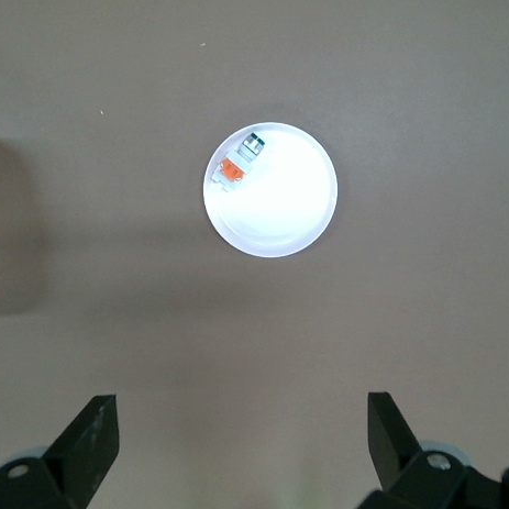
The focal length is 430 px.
the white plate span across ... 0.18 meters
